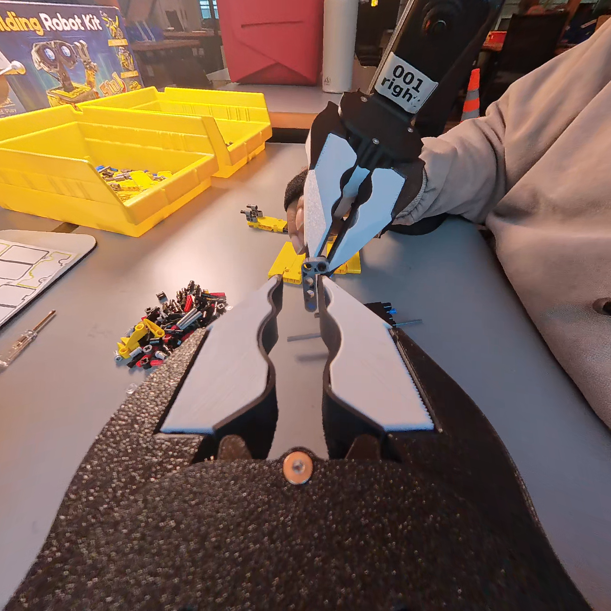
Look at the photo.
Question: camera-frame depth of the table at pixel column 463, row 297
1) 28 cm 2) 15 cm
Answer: 1)

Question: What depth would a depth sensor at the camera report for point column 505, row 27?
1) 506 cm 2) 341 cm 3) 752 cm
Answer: 2)

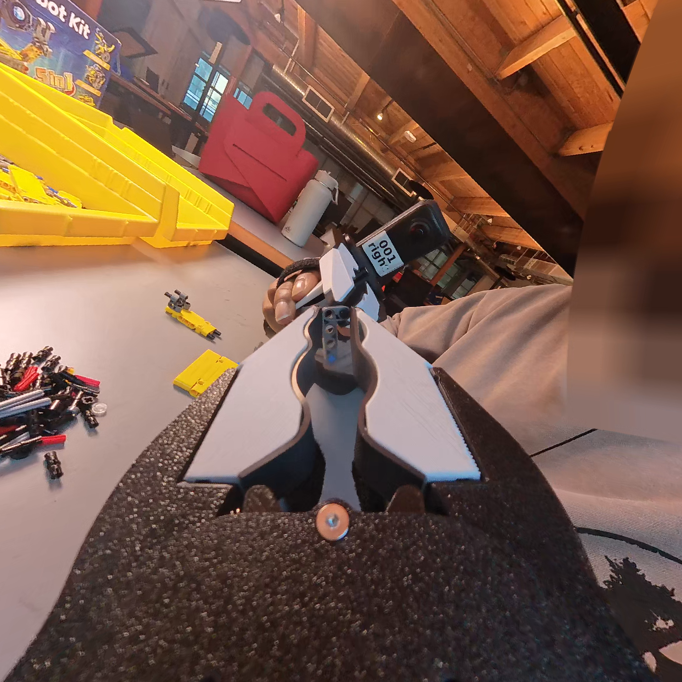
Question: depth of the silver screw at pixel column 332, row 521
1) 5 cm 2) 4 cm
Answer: 1)

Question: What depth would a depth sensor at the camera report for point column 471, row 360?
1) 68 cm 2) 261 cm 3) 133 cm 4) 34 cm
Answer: 4)

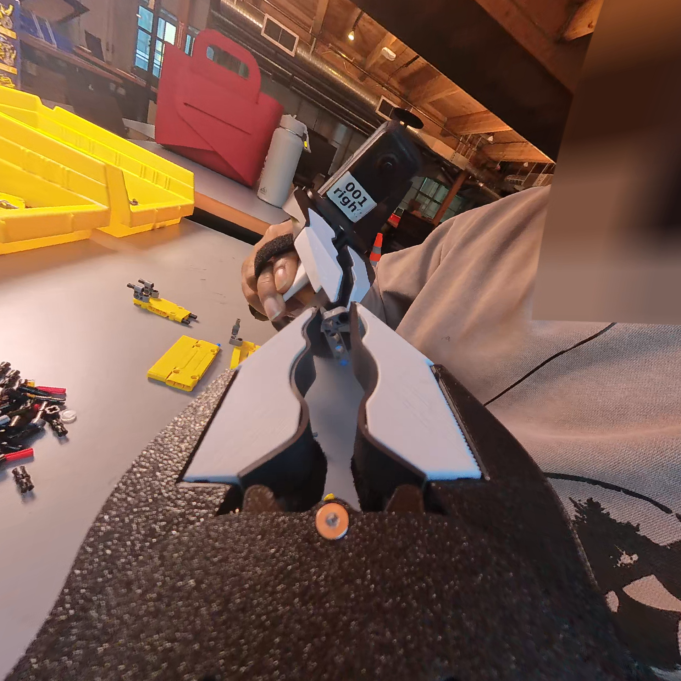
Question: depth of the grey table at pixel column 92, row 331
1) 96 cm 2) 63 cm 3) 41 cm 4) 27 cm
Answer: 4)

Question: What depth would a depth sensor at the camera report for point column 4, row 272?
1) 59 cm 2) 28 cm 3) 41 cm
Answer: 2)

